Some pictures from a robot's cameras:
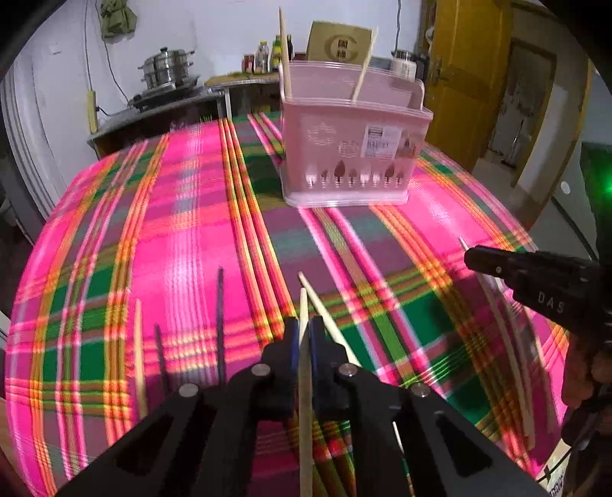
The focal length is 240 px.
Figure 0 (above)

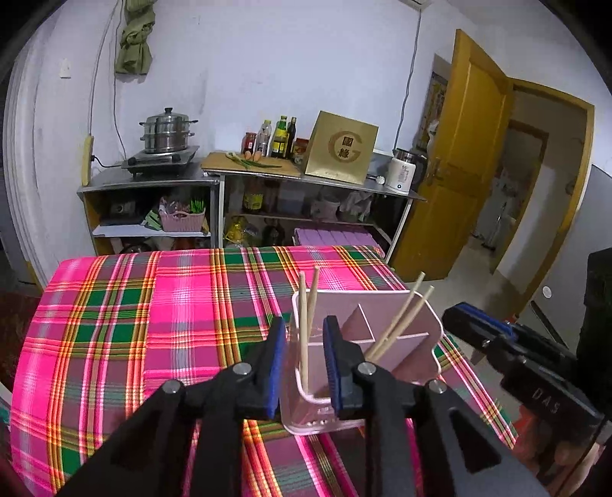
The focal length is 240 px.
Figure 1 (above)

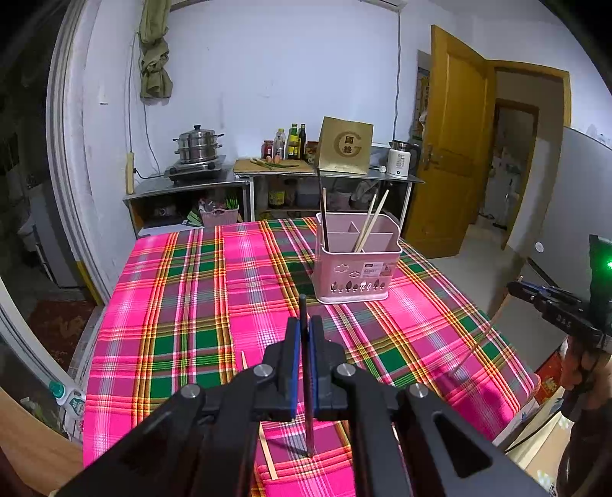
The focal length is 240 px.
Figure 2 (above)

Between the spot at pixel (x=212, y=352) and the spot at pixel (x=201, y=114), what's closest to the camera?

spot at pixel (x=212, y=352)

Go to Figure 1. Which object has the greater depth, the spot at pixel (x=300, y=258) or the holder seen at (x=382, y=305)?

spot at pixel (x=300, y=258)

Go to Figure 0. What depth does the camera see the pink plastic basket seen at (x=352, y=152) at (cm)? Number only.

19.9

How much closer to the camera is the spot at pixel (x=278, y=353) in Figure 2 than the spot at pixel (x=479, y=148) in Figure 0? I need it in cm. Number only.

131.1

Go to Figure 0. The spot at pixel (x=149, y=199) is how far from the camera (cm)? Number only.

24.6

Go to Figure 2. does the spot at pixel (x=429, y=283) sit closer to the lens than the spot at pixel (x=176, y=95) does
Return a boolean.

True

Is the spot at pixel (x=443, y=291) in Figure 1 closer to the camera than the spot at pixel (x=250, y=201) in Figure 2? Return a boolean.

False

